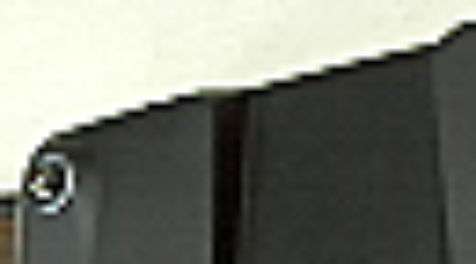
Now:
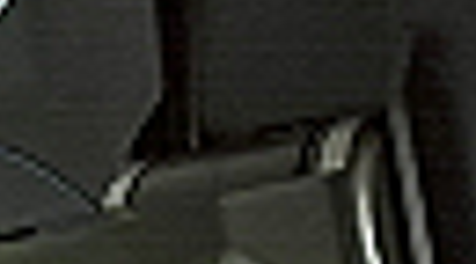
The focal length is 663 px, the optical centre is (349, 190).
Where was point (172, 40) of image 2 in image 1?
[225, 253]
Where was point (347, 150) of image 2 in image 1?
out of view
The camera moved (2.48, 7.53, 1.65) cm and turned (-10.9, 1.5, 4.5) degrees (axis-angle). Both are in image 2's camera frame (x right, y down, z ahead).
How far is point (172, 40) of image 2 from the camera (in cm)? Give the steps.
Match in image 1: (225, 253)
Lens distortion: small
Corrected for the turn = (225, 253) rotated by (10.9, -1.5, -4.5) degrees = (207, 137)
Parallax in y = 137 - 40 = 97 px
Pixels from centre = 137 - 190 = -53 px
Depth = (focal length * move down - pixels from centre * move ahead) / parallax = (663 * 7.53 - (-53) * 1.65) / 97 = (4992.39 - (-87.45)) / 97 = 5079.84 / 97 = 52.4 cm
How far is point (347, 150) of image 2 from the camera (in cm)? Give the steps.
Match in image 1: out of view, so can't triangulate
Estimated depth ~ 34.0 cm
